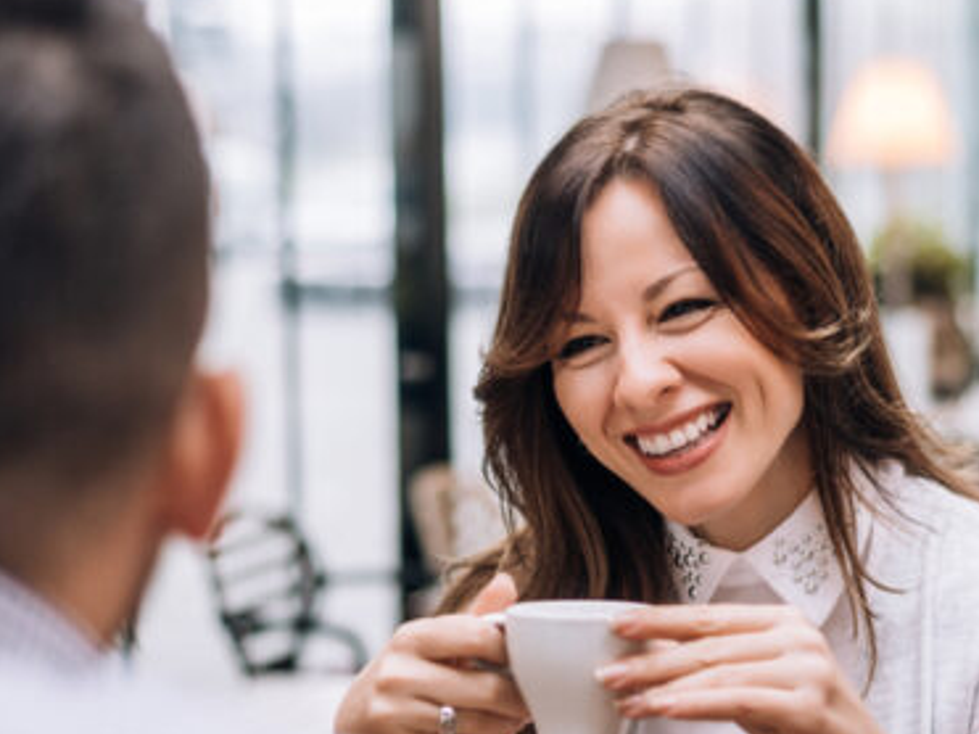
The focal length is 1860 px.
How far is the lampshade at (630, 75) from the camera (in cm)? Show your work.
Edges: (585, 105), (677, 72)
Physical span ≈ 24.0 cm
Apparent span = √((677 - 585)² + (105 - 72)²) = 98 px
Depth = focal length · physical span / apparent span = 1860 · 24.0 / 98 = 455.5 cm
